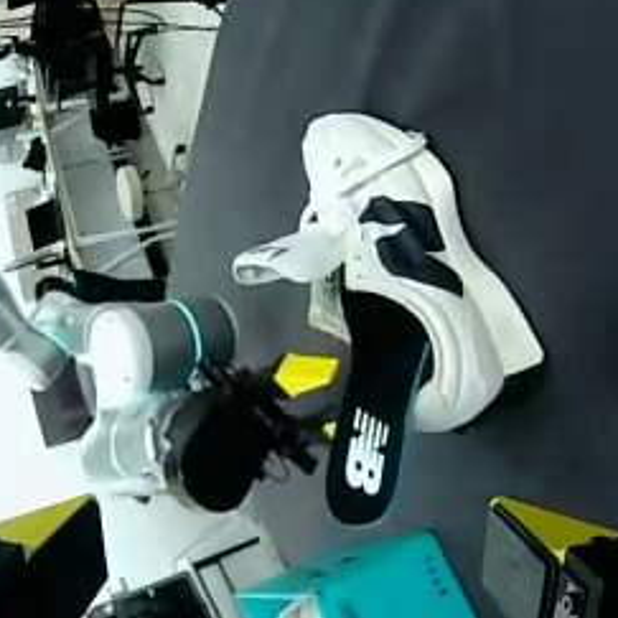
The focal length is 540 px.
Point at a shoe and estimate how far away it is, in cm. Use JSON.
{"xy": [382, 222], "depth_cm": 39.0}
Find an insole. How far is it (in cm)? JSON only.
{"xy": [387, 336], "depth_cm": 35.5}
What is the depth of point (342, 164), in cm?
41.2
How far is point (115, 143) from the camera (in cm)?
385.1
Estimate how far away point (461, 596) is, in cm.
50.3
